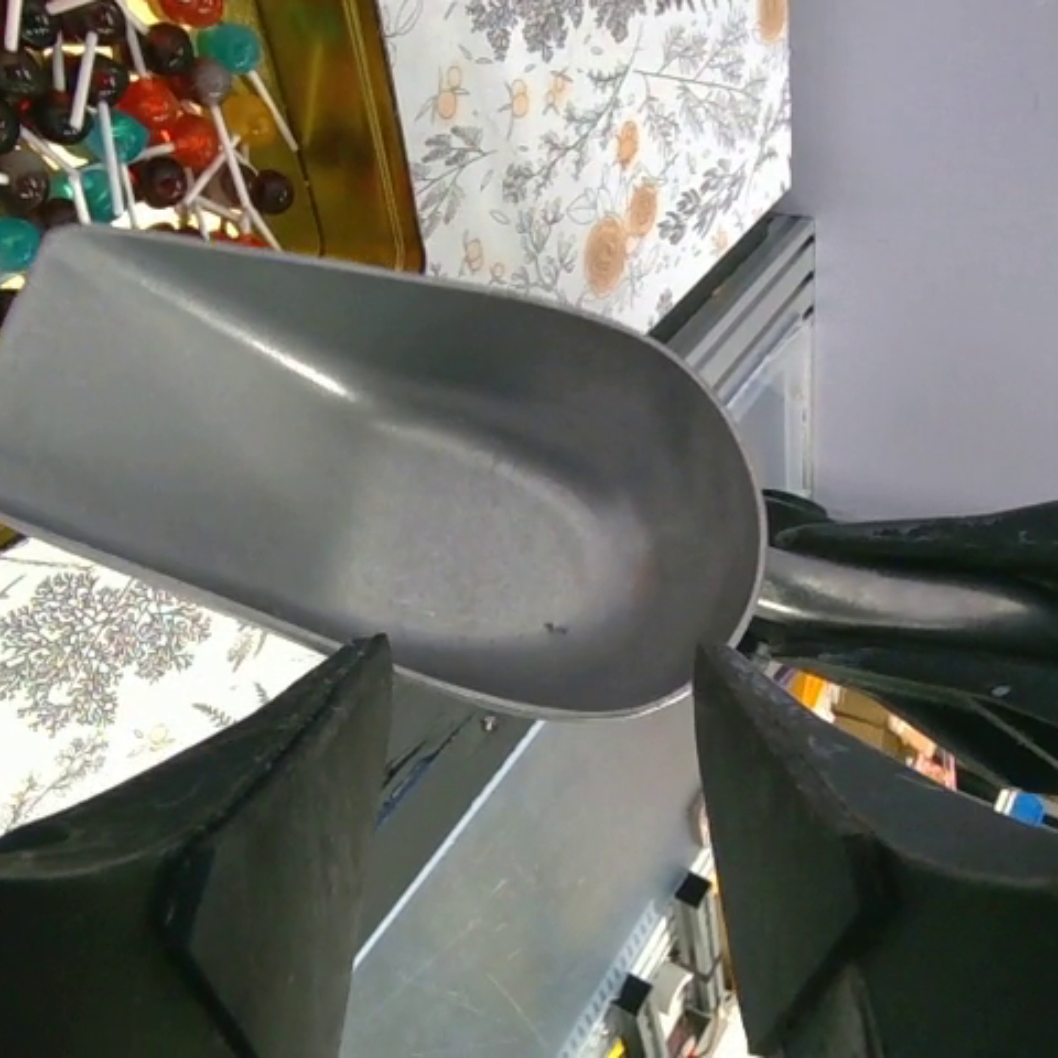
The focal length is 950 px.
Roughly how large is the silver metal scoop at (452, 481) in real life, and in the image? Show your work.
True size ≈ 13.7 cm
Edges: (5, 329), (758, 586)
Apparent size = √((758 − 5)² + (586 − 329)²) = 796 px
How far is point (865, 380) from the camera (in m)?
0.775
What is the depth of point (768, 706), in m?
0.109
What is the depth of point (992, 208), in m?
0.630
